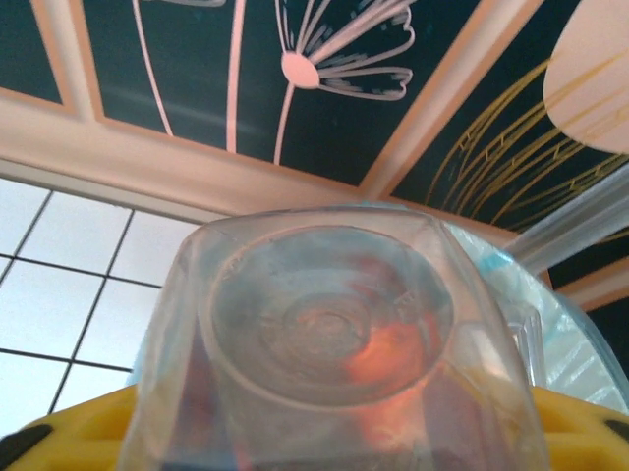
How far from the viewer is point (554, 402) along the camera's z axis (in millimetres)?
68

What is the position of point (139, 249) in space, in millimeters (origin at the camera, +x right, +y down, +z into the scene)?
(-220, 13, 487)

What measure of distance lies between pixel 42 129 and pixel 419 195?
46.6 centimetres

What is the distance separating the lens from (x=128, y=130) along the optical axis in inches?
17.61

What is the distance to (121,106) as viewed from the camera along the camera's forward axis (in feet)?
1.37

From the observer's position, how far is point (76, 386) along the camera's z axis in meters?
0.40

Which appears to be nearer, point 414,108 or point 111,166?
point 414,108

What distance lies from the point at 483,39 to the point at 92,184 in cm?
48.2

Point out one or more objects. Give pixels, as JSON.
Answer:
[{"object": "clear plastic bottle", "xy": [329, 325]}]

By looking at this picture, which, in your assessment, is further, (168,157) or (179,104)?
(168,157)

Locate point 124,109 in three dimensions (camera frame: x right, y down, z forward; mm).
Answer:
(-208, -143, 421)

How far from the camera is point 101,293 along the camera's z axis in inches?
17.62

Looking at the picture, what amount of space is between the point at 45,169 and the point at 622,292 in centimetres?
71.5

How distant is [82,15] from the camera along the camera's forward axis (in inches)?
13.18

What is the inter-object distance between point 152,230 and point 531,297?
436mm

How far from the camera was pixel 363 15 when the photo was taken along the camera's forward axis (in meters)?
0.31

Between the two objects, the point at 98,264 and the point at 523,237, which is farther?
the point at 523,237

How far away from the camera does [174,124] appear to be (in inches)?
17.02
